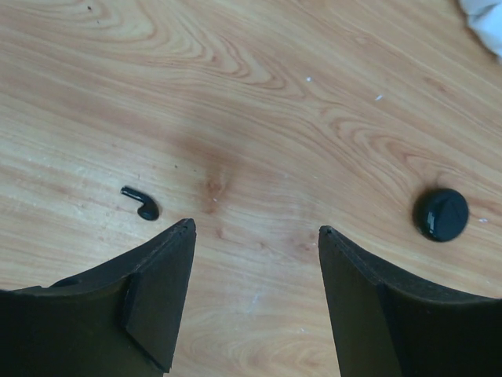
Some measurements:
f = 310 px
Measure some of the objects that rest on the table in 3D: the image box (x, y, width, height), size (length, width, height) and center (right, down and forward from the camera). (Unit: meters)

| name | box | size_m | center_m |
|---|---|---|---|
| black round cap | [413, 188, 56, 54] | [0.046, 0.045, 0.020] | [0.166, 0.022, 0.269] |

